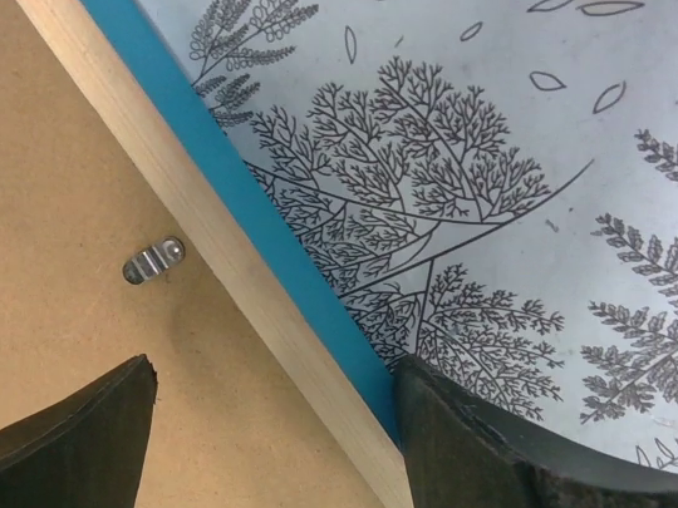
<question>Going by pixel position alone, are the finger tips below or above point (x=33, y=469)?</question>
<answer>Above.</answer>
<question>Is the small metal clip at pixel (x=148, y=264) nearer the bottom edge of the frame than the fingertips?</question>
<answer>No.</answer>
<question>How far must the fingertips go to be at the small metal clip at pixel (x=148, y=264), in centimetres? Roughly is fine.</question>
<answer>5 cm.</answer>
